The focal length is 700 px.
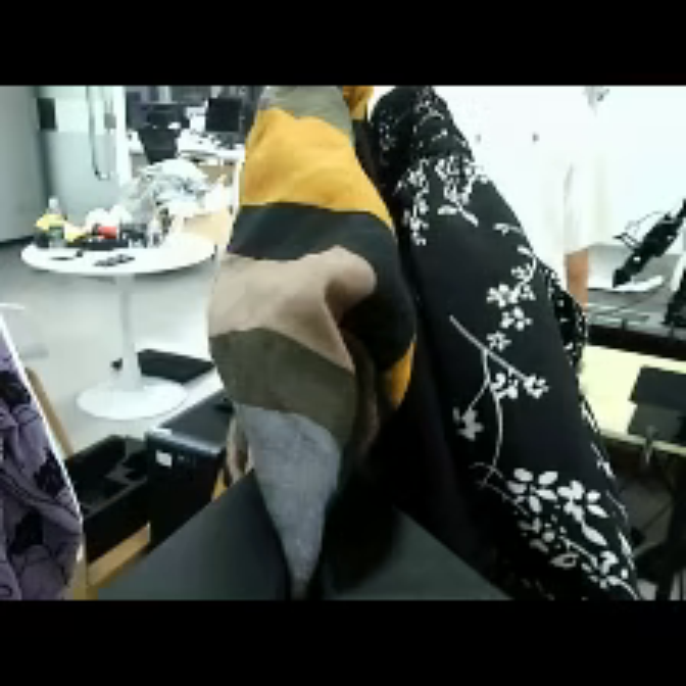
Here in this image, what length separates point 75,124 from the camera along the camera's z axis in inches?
216.98

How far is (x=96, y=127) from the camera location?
18.059ft

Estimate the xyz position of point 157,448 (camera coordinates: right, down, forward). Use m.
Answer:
(-0.348, 0.169, 1.749)

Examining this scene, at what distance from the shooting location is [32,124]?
5558mm

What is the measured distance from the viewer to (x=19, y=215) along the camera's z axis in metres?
5.580

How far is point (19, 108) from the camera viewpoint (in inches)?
216.21

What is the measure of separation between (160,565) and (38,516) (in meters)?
0.902

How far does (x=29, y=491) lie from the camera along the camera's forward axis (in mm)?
942

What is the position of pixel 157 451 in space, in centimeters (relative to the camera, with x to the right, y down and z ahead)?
(-34.9, 17.7, 175.3)

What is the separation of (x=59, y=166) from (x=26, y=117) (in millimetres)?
438

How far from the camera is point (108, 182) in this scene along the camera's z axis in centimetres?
552.0

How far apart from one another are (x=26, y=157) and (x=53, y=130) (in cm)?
30.8

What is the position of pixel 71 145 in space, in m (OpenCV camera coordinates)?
(-1.776, -1.857, 5.543)

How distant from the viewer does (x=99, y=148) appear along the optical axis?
18.016 feet

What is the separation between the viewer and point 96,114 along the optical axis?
5.501 m
